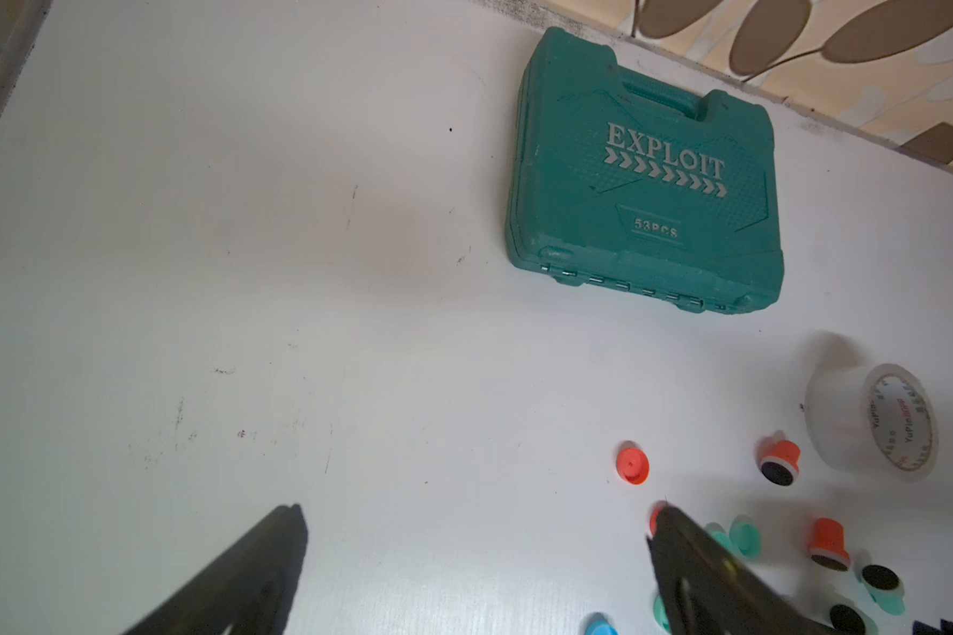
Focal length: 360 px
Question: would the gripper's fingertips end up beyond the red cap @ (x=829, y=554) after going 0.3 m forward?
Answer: Yes

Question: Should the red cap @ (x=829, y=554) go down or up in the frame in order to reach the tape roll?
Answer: Up

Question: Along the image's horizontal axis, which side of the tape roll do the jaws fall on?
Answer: Left

